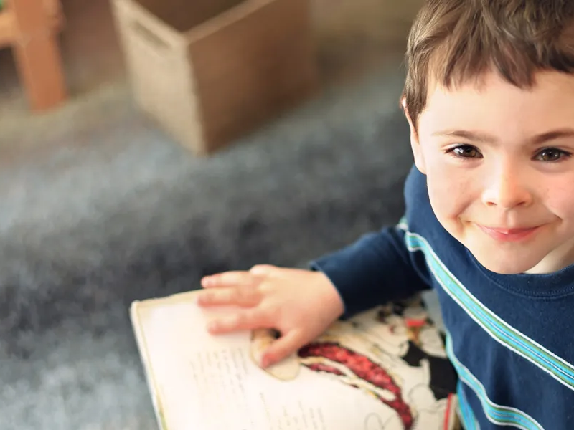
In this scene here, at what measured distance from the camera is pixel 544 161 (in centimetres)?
63

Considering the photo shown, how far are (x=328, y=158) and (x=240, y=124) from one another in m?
0.15

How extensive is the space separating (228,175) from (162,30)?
229mm

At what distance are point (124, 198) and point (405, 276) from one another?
1.74 feet

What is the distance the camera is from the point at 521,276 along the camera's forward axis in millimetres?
729

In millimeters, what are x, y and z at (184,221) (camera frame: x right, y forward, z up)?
(-142, 1295, -9)

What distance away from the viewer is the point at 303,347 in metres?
0.94

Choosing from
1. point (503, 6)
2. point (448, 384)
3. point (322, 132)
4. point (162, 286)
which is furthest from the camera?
point (322, 132)

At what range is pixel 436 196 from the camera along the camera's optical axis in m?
0.69

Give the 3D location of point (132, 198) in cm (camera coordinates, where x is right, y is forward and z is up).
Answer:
(-22, 134, 2)

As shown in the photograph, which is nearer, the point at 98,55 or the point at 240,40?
the point at 240,40

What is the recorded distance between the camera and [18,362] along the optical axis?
112 centimetres

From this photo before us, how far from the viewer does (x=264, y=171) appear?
4.48 feet

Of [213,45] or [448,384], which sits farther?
[213,45]

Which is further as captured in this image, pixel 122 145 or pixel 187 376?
pixel 122 145

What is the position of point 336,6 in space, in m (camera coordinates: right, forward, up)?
(0.09, 1.68, 0.38)

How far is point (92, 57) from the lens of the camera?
1.61 meters

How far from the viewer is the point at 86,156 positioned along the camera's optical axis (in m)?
1.41

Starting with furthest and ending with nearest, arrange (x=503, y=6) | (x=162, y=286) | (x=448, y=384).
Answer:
(x=162, y=286)
(x=448, y=384)
(x=503, y=6)

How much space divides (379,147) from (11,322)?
1.90 feet

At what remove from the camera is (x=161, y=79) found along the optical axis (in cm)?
136

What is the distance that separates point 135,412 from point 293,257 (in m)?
0.30

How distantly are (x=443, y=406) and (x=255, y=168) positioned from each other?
57 cm
